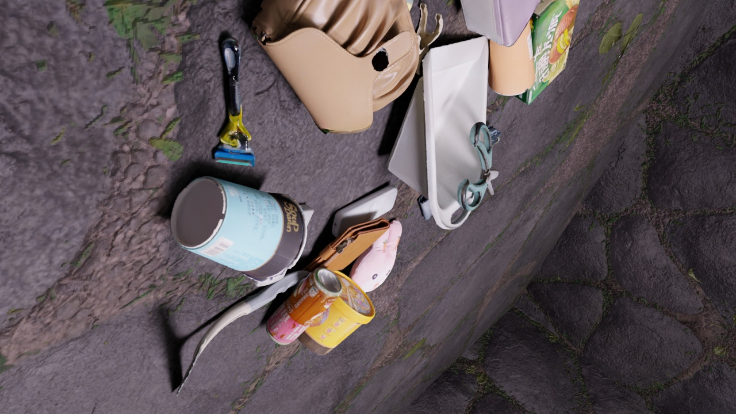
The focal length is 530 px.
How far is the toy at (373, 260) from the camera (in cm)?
102.4
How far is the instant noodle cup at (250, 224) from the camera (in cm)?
58.4
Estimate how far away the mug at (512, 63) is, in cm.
85.8
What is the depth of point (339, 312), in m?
0.882
